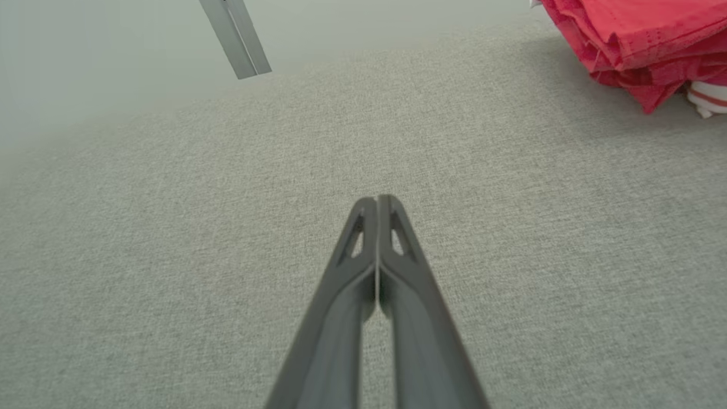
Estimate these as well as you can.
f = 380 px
(1) How much farther from the viewer is the spot at (582, 111) than the spot at (137, 327) (m)? Leave out the unit.
Solution: 0.037
(2) Which has the lower depth value, the spot at (707, 120) or the spot at (464, 285)?
Solution: spot at (464, 285)
(3) Find the depth of the spot at (718, 249). (in m) Leave out the unit.
Solution: 0.165
